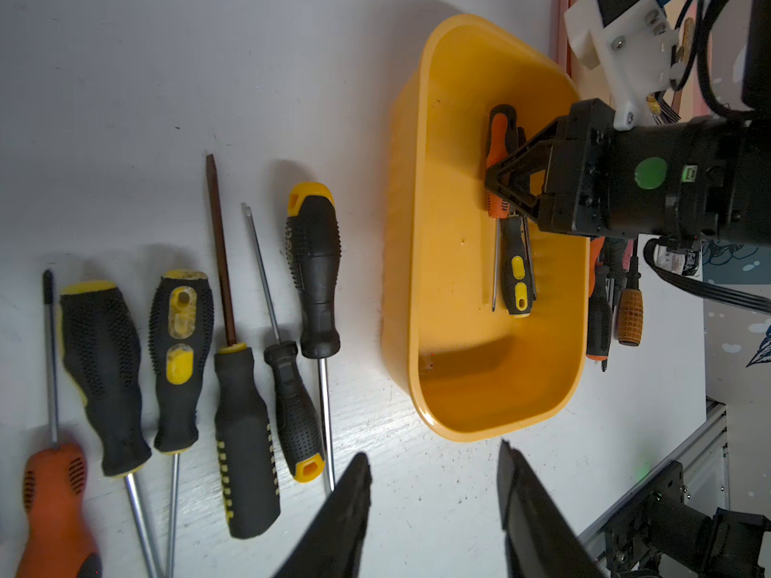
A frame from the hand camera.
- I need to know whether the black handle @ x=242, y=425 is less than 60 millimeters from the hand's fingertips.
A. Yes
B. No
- B. No
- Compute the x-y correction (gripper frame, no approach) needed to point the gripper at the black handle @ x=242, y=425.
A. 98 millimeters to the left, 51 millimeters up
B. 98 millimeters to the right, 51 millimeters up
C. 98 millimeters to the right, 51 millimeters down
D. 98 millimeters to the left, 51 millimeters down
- D. 98 millimeters to the left, 51 millimeters down
